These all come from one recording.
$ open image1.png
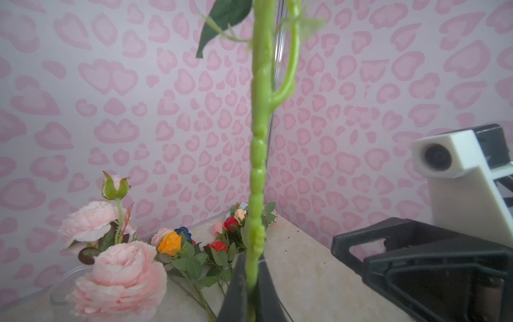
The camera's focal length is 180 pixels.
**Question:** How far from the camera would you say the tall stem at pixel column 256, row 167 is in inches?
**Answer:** 2.5 inches

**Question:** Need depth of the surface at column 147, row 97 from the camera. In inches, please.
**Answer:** 20.7 inches

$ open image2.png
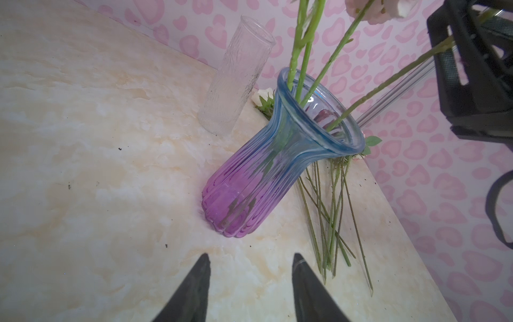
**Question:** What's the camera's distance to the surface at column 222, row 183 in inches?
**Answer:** 9.4 inches

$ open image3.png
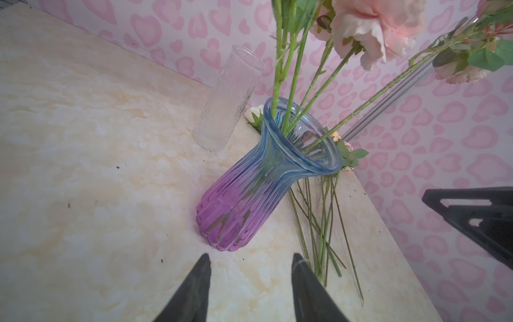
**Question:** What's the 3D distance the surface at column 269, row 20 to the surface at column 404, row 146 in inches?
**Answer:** 26.7 inches

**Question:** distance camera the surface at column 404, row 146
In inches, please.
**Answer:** 28.2 inches

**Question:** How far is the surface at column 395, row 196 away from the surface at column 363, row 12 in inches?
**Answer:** 31.3 inches

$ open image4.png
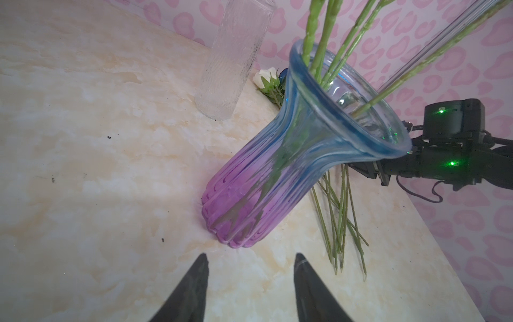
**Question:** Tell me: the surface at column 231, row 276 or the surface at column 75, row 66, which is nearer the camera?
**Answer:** the surface at column 231, row 276

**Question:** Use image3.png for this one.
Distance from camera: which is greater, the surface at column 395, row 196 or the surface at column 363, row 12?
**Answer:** the surface at column 395, row 196

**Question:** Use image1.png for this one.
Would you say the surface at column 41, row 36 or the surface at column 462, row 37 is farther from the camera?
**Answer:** the surface at column 462, row 37

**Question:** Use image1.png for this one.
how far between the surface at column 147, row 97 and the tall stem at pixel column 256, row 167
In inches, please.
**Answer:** 22.8 inches

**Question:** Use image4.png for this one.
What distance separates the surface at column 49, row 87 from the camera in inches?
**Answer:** 9.8 inches

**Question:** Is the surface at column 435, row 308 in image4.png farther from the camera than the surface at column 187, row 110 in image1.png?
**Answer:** no

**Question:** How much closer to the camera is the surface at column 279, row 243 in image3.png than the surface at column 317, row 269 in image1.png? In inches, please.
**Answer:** 9.5 inches

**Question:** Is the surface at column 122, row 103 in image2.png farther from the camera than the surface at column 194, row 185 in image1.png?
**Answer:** no

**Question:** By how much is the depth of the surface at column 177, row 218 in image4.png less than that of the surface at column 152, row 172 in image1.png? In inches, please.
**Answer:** 13.9 inches

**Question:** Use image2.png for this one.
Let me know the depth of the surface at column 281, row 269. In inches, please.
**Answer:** 11.8 inches

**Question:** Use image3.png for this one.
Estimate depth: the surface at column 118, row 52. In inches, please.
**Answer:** 17.7 inches

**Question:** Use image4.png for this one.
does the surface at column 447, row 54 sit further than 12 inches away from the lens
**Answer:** yes

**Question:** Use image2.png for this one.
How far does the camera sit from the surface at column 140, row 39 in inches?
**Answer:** 17.7 inches

